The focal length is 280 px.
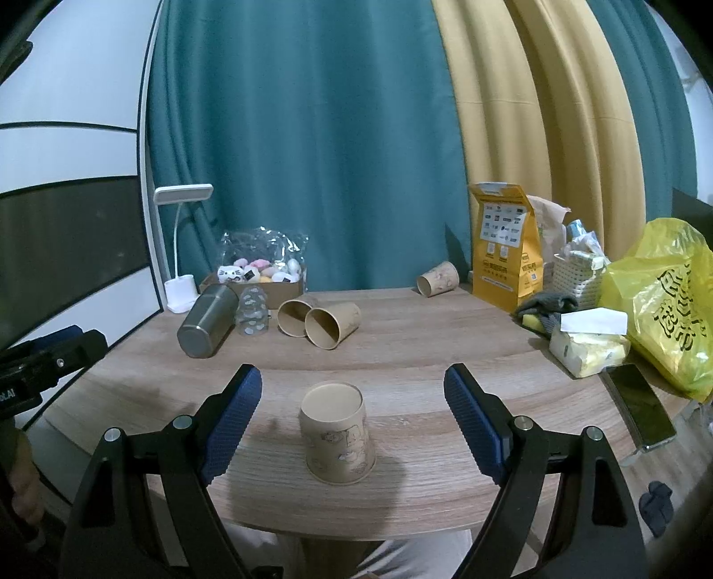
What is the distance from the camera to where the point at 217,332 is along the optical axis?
1.437 ft

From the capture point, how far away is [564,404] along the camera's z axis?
25.0 centimetres

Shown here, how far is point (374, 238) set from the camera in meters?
0.67

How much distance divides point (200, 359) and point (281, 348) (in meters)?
0.15

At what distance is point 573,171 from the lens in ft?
1.62

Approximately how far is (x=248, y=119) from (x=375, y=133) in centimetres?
31.5

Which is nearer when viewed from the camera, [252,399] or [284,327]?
[252,399]

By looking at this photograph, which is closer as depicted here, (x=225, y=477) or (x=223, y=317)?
(x=225, y=477)

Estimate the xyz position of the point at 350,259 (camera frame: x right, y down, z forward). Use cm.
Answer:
(-0.6, -8.2, 71.3)

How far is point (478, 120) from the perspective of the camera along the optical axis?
1.813 ft

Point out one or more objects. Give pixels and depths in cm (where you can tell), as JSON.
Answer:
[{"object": "round wooden table", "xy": [424, 338], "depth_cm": 45.6}, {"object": "steel tumbler", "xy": [207, 327], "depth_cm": 41.2}, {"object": "yellow plastic bag", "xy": [664, 303]}, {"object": "white lamp", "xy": [181, 285], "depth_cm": 62.9}, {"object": "phone", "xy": [642, 412]}, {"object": "paper cup", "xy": [337, 439], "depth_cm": 19.7}]

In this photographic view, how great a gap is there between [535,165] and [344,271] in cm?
60.0

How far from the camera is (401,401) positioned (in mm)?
319

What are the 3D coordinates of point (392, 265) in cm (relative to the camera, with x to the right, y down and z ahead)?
(10.0, -6.6, 69.4)

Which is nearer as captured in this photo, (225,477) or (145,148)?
(225,477)

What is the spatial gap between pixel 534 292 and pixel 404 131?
46.5cm

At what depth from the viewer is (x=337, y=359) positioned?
1.375 ft

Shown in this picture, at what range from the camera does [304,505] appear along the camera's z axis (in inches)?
7.37
